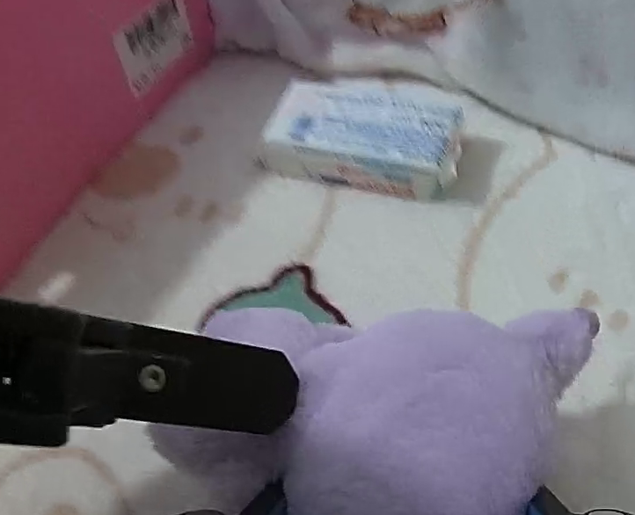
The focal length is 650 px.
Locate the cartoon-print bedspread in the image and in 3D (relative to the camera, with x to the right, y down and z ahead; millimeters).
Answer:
[580,224], at (99, -14, 235)

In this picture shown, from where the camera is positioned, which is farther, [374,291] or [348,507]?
[374,291]

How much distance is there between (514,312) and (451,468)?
0.373 ft

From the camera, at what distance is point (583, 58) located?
9.64 inches

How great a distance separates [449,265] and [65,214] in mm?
168

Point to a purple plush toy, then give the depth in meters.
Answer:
(431, 435), 0.115 meters

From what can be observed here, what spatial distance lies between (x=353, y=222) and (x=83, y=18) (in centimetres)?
14.1

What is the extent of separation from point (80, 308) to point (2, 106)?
84 millimetres

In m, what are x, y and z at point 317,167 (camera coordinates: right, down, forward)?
(-0.001, -0.036, 0.261)

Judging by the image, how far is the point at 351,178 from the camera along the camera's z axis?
10.12 inches

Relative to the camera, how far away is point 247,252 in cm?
24.8

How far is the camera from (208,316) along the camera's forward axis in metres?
0.233

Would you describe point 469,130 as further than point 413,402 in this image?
Yes

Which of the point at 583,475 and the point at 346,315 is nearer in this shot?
the point at 583,475

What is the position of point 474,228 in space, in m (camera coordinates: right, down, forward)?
(0.058, -0.011, 0.239)

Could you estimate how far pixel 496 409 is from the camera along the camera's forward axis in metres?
0.118

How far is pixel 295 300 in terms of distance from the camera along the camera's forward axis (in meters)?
0.231

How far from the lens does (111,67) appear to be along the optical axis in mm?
274

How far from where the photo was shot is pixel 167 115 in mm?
310

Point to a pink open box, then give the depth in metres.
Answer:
(35, 145), 0.252 metres
